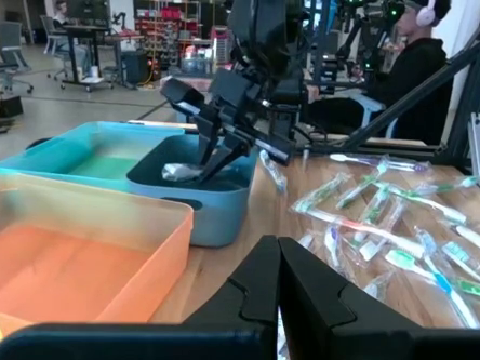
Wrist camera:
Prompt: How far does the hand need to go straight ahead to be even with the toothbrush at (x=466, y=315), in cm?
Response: About 16.8 cm.

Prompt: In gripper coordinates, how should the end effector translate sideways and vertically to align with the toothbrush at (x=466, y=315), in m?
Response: 0.194 m to the right and 0.155 m down.

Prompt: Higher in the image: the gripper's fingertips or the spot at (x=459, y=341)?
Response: The gripper's fingertips.

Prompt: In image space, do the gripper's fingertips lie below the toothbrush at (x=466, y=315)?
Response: No.

